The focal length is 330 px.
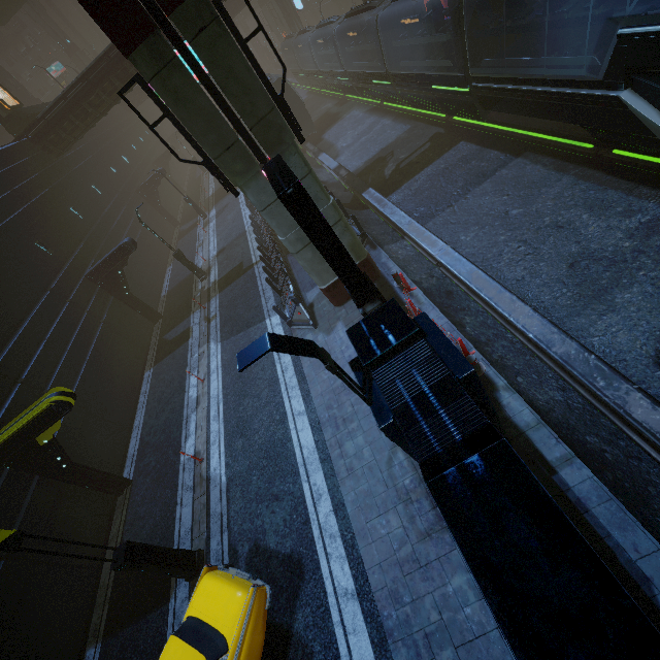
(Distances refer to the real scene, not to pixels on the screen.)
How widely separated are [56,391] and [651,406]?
50.3ft

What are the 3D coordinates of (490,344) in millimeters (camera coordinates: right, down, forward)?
(4639, 433, 9547)

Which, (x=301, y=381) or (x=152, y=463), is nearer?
(x=301, y=381)

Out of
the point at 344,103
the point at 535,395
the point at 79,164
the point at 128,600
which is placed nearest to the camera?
the point at 535,395

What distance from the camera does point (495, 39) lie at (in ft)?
44.3

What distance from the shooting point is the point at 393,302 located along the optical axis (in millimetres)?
6055

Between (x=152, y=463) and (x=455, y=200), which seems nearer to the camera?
(x=152, y=463)

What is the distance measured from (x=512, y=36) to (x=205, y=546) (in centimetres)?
2201

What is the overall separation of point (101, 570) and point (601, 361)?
16.8 meters

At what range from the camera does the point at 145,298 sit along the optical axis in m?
24.0

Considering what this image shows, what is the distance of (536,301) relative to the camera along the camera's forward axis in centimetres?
998

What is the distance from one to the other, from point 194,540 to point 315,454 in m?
4.76

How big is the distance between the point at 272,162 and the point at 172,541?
11.8 metres

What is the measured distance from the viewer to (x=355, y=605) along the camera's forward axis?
276 inches

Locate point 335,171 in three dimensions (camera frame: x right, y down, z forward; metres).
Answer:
(0.38, -10.67, 22.25)

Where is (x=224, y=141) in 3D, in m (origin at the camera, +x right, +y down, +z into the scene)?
(-2.78, -4.94, 8.66)

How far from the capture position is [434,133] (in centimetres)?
1950

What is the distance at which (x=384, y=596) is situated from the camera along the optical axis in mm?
6832

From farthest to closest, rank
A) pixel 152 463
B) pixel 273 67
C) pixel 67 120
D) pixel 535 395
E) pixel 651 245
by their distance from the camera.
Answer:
pixel 273 67 → pixel 67 120 → pixel 152 463 → pixel 651 245 → pixel 535 395

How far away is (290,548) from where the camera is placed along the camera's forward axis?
8492 mm

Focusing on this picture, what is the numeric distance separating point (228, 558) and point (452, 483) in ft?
27.1

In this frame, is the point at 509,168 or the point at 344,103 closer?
the point at 509,168

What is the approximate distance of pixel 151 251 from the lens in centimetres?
2894
